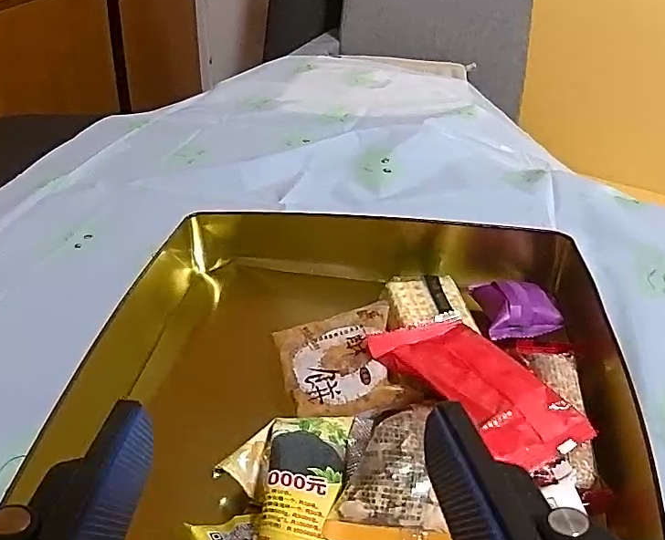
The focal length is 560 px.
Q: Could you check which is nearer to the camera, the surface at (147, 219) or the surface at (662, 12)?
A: the surface at (147, 219)
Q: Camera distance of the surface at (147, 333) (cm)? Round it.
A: 34 cm
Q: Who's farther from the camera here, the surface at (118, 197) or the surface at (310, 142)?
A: the surface at (310, 142)
